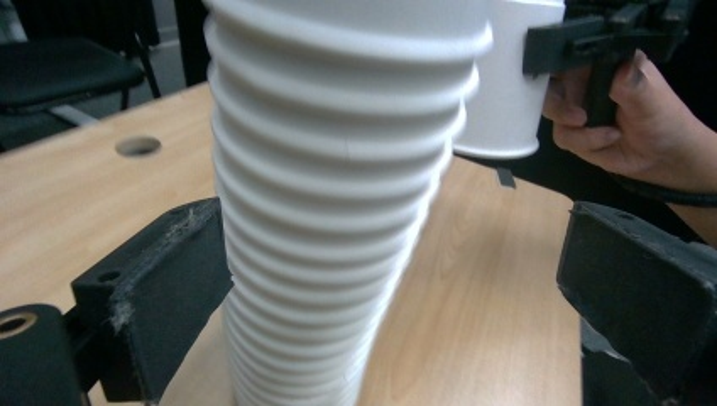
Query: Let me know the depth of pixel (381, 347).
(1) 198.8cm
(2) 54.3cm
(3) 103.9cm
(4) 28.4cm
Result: 4
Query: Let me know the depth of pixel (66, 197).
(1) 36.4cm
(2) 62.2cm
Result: 1
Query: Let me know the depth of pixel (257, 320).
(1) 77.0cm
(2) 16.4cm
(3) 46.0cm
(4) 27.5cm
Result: 2
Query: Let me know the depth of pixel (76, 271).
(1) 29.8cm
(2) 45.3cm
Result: 1
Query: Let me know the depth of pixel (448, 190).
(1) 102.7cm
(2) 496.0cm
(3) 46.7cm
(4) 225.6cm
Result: 3
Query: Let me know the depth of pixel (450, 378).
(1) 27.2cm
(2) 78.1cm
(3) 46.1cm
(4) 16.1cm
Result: 1
